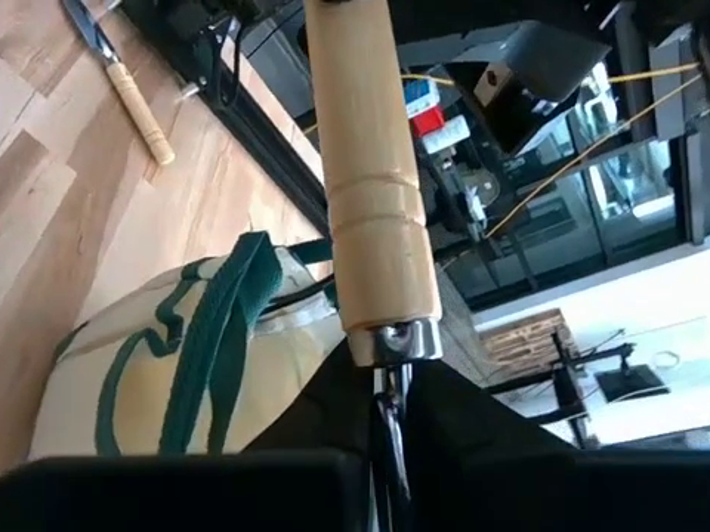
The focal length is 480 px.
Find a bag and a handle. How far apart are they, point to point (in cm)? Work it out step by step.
Bag: at (182, 370), depth ≈ 16.5 cm
Handle: at (136, 104), depth ≈ 42.1 cm
Gap across the image ≈ 21.8 cm
Depth gap = 42.1 − 16.5 = 25.6 cm
Total distance = √(gap across the image² + depth gap²) = √(21.8² + 25.6²) = 33.6 cm
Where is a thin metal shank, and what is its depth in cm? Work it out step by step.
Location: (395, 345)
Opposite edges: (352, 350), (440, 336)
Size in pixels = √((440 − 352)² + (350 − 336)²) = 89 px
True size ≈ 1.6 cm
Distance from the camera = focal length × true size / size in pixels = 480 × 1.6 / 89 = 8.6 cm
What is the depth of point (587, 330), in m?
5.040
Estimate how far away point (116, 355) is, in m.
0.223
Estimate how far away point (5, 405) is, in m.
0.252
